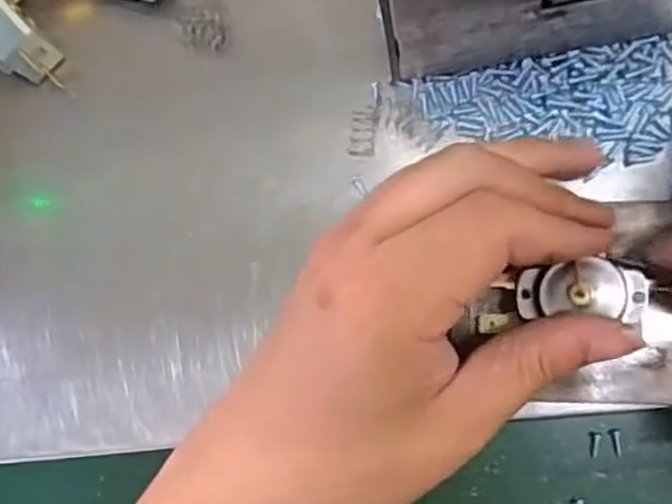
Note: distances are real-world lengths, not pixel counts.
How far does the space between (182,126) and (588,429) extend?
0.198 m

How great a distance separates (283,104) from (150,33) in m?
0.065

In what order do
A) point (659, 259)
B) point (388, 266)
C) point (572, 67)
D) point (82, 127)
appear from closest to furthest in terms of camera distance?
point (388, 266)
point (659, 259)
point (572, 67)
point (82, 127)

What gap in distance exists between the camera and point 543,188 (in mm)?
211

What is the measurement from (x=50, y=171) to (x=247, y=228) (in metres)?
0.095

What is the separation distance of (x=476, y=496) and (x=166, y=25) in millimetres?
228

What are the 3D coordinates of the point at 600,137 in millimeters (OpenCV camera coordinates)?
(93, -40, 266)

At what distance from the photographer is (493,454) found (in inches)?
11.08

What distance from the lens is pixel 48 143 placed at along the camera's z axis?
0.306 meters

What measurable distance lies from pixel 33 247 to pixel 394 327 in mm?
183

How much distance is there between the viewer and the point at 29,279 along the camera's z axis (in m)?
0.296

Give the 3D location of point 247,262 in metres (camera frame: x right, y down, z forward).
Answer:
(-0.034, 0.005, 0.276)

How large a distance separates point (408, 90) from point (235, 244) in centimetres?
8.8

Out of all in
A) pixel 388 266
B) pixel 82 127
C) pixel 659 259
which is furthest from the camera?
pixel 82 127

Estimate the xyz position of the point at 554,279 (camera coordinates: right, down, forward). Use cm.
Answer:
(6.4, 0.9, 21.9)

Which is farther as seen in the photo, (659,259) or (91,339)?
(91,339)

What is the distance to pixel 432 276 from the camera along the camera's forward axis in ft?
0.619

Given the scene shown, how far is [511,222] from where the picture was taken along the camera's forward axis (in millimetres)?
200

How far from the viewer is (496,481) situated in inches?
11.01

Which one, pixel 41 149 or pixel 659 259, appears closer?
pixel 659 259

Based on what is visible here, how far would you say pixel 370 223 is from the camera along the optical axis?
19.9 cm

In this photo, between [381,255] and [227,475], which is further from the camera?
[227,475]

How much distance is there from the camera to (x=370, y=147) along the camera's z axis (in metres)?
0.275
